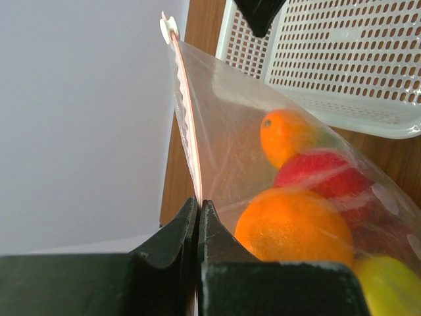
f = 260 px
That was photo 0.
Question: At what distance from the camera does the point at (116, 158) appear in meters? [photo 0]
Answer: 0.747 m.

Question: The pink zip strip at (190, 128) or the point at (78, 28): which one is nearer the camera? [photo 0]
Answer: The pink zip strip at (190, 128).

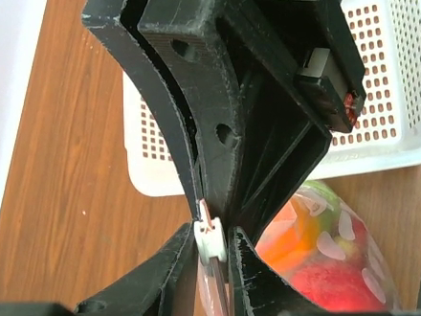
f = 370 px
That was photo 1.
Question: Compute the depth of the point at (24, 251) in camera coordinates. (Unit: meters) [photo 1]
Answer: 0.668 m.

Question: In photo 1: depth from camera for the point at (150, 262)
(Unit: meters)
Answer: 0.101 m.

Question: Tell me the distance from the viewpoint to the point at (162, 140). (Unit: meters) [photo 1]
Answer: 0.498 m.

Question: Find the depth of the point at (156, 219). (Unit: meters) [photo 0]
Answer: 0.877 m.

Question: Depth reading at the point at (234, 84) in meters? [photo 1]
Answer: 0.103 m.

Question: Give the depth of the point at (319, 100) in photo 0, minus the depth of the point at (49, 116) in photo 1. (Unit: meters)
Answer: -0.270 m.

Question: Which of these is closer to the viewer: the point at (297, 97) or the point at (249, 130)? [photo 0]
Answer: The point at (249, 130).

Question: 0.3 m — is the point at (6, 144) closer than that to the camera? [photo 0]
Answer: No.

